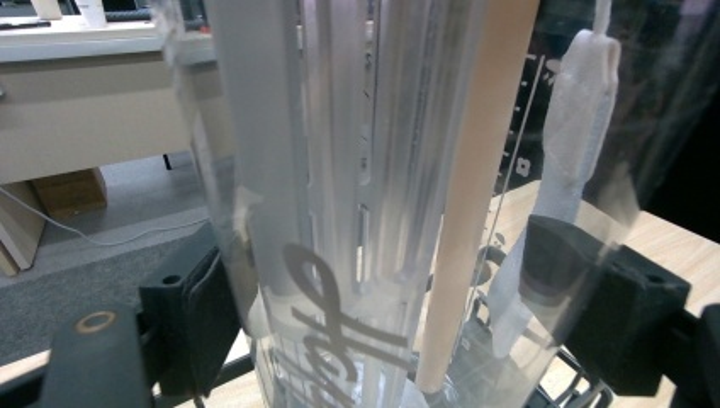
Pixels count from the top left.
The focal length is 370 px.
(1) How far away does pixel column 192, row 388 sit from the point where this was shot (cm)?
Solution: 7.2cm
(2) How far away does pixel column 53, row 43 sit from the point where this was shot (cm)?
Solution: 107.4cm
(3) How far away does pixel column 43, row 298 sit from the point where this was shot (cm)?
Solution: 118.1cm
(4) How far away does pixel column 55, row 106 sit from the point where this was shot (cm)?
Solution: 118.2cm
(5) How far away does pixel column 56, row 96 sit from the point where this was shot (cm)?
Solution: 117.1cm
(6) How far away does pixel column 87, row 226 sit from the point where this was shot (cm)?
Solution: 150.2cm
